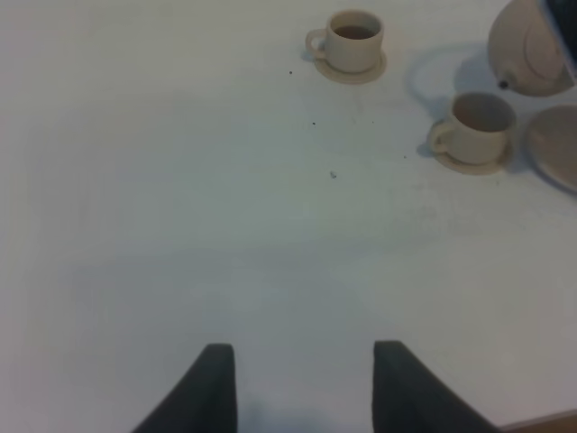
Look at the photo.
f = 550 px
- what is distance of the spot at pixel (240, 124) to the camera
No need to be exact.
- 51 centimetres.
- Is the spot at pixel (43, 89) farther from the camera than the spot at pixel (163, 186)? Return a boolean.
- True
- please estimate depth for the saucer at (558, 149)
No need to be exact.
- 48 centimetres.
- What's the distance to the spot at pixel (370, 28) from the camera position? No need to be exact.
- 55 centimetres.
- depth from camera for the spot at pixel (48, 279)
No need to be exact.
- 40 centimetres.
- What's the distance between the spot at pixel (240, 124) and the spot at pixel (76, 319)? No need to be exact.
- 23 centimetres.
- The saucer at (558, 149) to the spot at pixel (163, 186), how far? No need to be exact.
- 34 centimetres.
